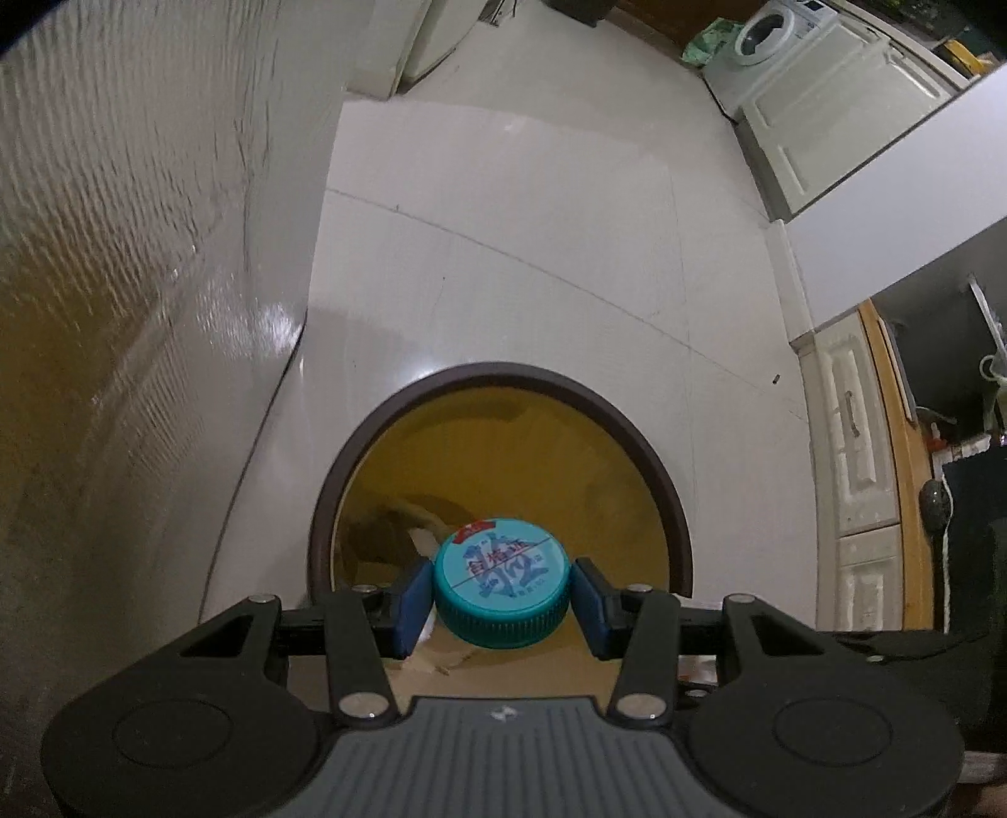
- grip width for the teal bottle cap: 39 millimetres
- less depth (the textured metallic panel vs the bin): The textured metallic panel
